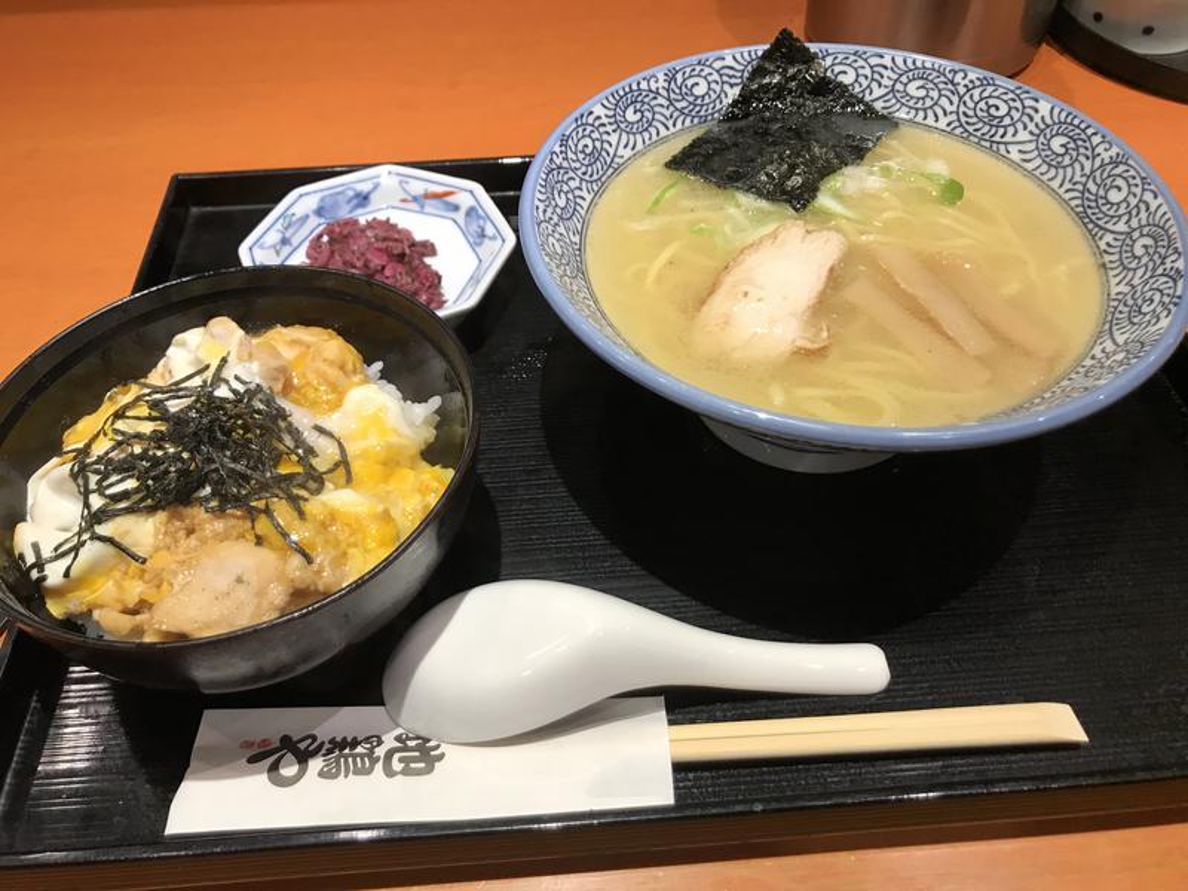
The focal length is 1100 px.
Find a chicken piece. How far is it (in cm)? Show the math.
Location: (769, 297)
Edges: (713, 358), (832, 232)
Size in the image = √((832 − 713)² + (358 − 232)²) = 173 px
Real size ≈ 5.9 cm
Depth = focal length × real size ÷ size in the image = 1100 × 5.9 ÷ 173 = 37.5 cm
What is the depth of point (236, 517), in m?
0.31
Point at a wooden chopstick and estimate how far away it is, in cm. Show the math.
Location: (879, 732)
Edges: (668, 741), (1078, 723)
Size in the image = √((1078 − 668)² + (741 − 723)²) = 410 px
Real size ≈ 11.4 cm
Depth = focal length × real size ÷ size in the image = 1100 × 11.4 ÷ 410 = 30.6 cm
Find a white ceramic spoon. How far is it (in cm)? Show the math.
Location: (584, 661)
Edges: (388, 666), (882, 657)
Size in the image = √((882 − 388)² + (666 − 657)²) = 494 px
Real size ≈ 14.0 cm
Depth = focal length × real size ÷ size in the image = 1100 × 14.0 ÷ 494 = 31.2 cm
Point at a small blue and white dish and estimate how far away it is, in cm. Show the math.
Location: (400, 205)
Edges: (269, 214), (513, 238)
Size in the image = √((513 − 269)² + (238 − 214)²) = 245 px
Real size ≈ 10.5 cm
Depth = focal length × real size ÷ size in the image = 1100 × 10.5 ÷ 245 = 47.1 cm
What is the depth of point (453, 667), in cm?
30.8
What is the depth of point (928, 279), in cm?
39.2
